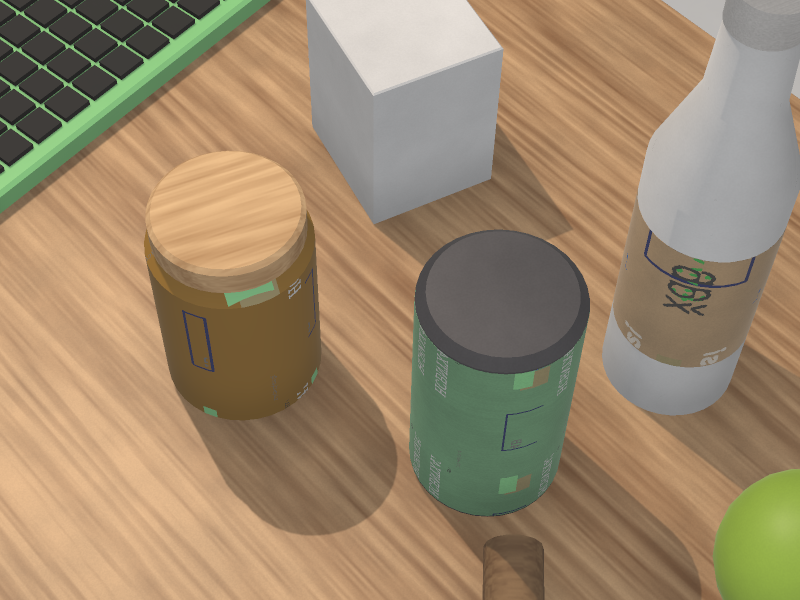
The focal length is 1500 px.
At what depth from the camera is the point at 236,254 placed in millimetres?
581

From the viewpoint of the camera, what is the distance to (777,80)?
51.8cm

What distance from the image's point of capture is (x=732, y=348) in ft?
2.092

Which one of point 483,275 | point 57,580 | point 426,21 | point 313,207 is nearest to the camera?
point 483,275

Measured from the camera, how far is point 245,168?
606 millimetres

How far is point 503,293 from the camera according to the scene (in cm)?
55.9

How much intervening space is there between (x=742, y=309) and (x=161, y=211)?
23.8cm

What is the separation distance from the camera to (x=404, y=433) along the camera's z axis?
0.664 metres

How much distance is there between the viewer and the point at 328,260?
0.719m

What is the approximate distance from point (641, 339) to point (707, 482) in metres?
0.072

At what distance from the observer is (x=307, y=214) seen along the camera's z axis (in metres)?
0.617

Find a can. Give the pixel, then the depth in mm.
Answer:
[494,369], 543 mm

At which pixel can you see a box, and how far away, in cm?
(404, 97), 66.7 cm

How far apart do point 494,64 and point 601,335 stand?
0.135 meters

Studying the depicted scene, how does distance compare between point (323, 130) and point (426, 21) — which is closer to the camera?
point (426, 21)

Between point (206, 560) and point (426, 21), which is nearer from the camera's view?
point (206, 560)

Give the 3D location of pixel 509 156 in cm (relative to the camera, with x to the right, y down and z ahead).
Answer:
(5.6, -7.3, 75.8)

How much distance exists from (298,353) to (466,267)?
106mm

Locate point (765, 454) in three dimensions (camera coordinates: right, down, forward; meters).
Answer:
(0.161, 0.068, 0.660)
